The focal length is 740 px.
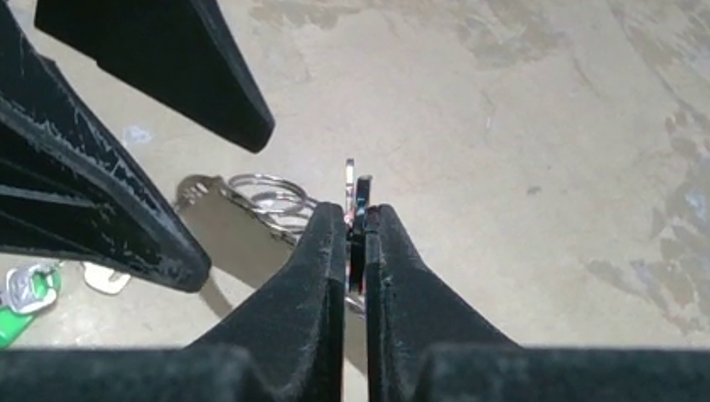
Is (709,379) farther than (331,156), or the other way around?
(331,156)

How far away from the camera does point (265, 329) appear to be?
85 mm

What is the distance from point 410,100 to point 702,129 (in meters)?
0.202

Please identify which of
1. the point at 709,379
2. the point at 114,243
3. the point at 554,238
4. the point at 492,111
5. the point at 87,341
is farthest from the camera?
the point at 492,111

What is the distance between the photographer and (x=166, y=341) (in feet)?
1.161

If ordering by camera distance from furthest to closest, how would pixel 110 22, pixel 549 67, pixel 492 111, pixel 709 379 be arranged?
pixel 549 67 > pixel 492 111 > pixel 110 22 > pixel 709 379

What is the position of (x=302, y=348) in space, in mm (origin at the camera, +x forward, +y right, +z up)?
(79, -6, -15)

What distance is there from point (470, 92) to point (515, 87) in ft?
0.111

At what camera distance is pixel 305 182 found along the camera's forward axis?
0.414 m

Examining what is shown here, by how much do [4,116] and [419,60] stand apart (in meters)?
0.366

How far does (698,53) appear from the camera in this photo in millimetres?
532

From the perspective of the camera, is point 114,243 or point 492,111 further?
point 492,111

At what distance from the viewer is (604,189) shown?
44.8 cm

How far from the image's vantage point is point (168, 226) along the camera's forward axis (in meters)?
0.173

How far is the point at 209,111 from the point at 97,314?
0.589 ft

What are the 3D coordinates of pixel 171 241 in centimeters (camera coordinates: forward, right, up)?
(17.5, -4.3, -0.9)

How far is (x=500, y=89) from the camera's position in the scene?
0.479 metres

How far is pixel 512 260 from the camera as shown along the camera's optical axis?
410mm

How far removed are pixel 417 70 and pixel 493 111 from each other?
5.6 centimetres

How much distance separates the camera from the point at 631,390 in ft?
0.111

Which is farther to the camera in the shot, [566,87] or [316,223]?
[566,87]

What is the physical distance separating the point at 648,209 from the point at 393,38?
19.4 centimetres

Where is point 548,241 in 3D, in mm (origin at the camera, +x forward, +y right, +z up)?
(421, 110, -23)
